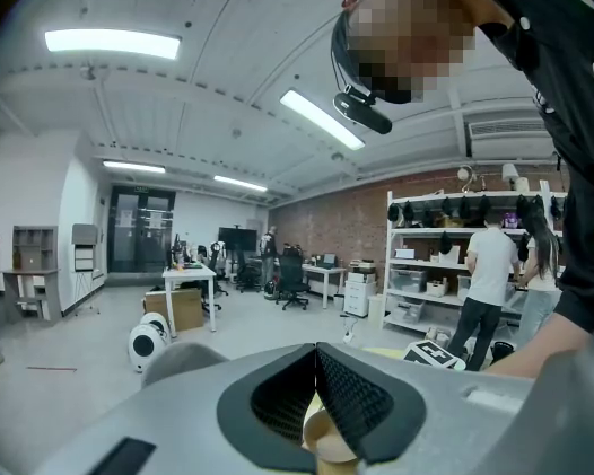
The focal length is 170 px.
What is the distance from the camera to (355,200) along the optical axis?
353.9cm

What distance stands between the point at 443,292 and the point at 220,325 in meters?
3.092

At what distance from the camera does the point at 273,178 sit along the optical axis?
4.466 m

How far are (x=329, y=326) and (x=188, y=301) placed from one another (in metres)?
2.003

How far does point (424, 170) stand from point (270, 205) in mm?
4876

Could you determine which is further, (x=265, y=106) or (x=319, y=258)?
(x=319, y=258)

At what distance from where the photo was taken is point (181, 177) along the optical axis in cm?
386.8

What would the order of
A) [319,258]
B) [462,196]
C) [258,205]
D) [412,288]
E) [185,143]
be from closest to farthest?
[462,196] → [412,288] → [185,143] → [319,258] → [258,205]

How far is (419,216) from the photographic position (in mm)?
2133

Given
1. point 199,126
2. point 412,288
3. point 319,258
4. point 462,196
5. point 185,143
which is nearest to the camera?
point 462,196

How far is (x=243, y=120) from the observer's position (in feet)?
6.856

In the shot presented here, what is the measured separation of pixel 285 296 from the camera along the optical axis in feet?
12.378

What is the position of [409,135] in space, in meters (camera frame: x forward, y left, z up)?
(2.116, -1.644, 1.603)

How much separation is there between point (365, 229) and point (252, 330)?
272.2 cm

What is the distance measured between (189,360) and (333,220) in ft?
12.571

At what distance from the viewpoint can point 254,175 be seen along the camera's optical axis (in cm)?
436.1

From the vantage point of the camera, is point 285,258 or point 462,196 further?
point 285,258

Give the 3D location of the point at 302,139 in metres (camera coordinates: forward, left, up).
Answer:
(2.553, -0.055, 1.553)

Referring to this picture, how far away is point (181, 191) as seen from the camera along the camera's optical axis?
465.8cm

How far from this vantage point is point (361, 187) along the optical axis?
3429 millimetres

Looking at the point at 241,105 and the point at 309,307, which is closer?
the point at 241,105

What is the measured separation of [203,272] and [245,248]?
367.0 cm

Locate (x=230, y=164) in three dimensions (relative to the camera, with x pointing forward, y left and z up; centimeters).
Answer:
(373.3, 150.8, 168.0)
